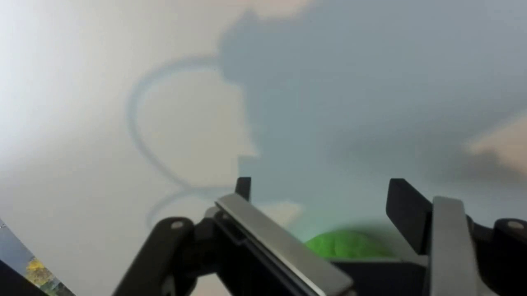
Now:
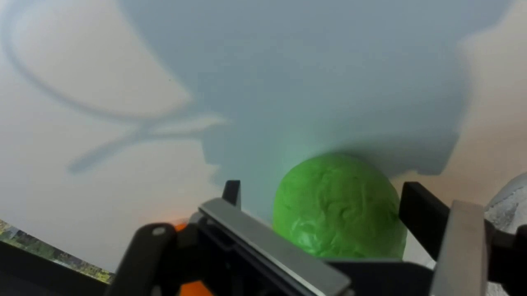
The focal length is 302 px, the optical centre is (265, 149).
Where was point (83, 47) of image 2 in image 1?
[153, 171]
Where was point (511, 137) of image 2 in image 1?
hidden
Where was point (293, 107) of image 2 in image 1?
[301, 226]
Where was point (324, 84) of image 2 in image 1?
[324, 212]
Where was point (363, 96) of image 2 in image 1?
[356, 225]
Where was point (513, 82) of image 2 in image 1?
hidden
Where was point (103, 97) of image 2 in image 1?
[160, 203]
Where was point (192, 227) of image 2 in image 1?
on the gripper
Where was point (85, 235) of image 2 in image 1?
out of view
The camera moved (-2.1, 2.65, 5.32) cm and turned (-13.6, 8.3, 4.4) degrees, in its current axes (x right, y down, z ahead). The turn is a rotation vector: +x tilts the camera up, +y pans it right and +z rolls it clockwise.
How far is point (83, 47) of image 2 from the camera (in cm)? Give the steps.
Same point in image 1: (153, 171)
Lens distortion: small
With the camera's turn undone = (153, 171) rotated by (13.6, -8.3, -4.4) degrees = (98, 109)
Parallax in y = 109 − 47 = 62 px
Pixels from centre = 109 − 149 = -40 px
Depth = (focal length × move down − pixels from centre × move ahead) ÷ parallax = (302 × 2.65 − (-40) × 5.32) ÷ 62 = (800.3 − (-212.8)) ÷ 62 = 1013.1 ÷ 62 = 16.3 cm
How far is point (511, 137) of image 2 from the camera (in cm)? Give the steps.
Same point in image 1: hidden, so can't triangulate
Estimated depth ≈ 17.7 cm
